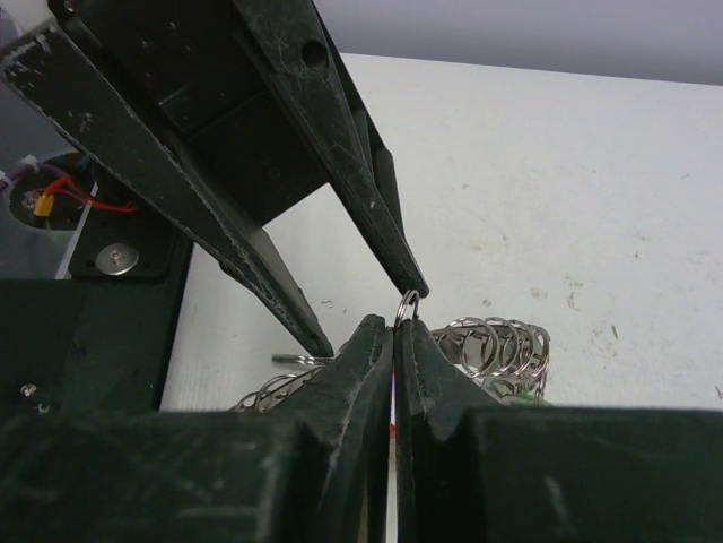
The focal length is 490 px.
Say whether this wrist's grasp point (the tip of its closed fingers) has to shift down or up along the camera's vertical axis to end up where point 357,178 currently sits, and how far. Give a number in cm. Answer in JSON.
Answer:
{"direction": "up", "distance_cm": 4.6}

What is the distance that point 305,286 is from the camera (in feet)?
1.303

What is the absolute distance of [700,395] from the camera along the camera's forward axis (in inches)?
14.26

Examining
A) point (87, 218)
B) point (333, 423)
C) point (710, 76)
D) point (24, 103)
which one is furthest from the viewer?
point (710, 76)

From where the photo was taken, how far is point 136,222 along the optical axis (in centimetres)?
41.2

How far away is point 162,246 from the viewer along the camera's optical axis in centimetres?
40.1

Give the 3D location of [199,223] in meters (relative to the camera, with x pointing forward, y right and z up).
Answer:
(0.153, -0.049, 0.015)

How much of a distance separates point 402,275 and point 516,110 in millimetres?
492

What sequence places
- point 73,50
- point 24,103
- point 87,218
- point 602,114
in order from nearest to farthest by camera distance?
point 73,50, point 87,218, point 24,103, point 602,114

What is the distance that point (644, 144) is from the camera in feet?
1.810

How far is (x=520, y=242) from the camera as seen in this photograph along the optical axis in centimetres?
44.3

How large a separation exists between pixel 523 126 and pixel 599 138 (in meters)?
0.092

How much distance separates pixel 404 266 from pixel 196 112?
3.47 inches

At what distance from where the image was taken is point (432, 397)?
0.085 meters

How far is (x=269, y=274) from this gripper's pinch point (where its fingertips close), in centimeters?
4.2

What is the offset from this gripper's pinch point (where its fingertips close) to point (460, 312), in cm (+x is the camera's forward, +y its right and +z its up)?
(24.4, 7.1, -1.5)

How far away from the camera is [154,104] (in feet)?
0.531

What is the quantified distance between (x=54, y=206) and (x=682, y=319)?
0.535 meters

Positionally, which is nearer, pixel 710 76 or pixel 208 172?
pixel 208 172

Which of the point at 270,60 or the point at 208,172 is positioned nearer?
the point at 270,60

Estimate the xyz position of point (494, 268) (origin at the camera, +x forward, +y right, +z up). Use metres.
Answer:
(0.424, 0.117, 0.003)

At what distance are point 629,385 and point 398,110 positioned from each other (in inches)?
14.42

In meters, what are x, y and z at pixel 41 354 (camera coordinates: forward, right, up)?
(0.346, -0.214, -0.056)

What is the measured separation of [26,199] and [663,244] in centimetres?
56.7

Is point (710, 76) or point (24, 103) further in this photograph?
point (710, 76)

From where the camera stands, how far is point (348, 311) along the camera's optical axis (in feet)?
1.267

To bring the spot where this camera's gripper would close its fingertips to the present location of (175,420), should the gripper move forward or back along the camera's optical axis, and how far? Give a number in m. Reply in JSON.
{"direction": "back", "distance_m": 0.114}
